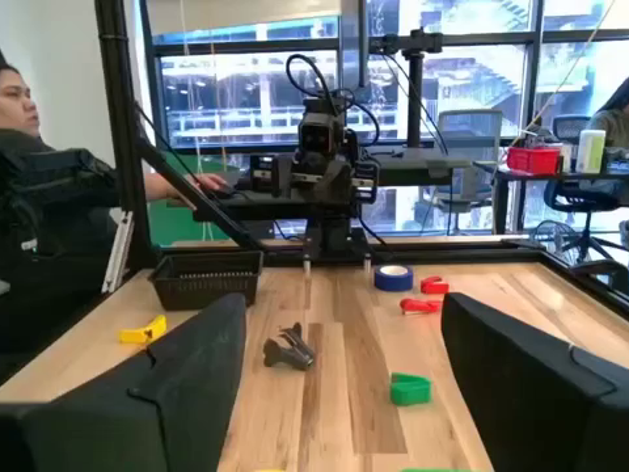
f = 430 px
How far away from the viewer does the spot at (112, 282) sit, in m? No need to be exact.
0.69 m
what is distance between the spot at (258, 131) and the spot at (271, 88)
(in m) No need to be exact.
0.35 m
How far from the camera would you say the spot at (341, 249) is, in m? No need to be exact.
0.78 m
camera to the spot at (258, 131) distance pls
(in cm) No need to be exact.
338 cm
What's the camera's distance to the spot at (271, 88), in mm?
3313 mm
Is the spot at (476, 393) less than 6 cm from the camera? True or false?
false
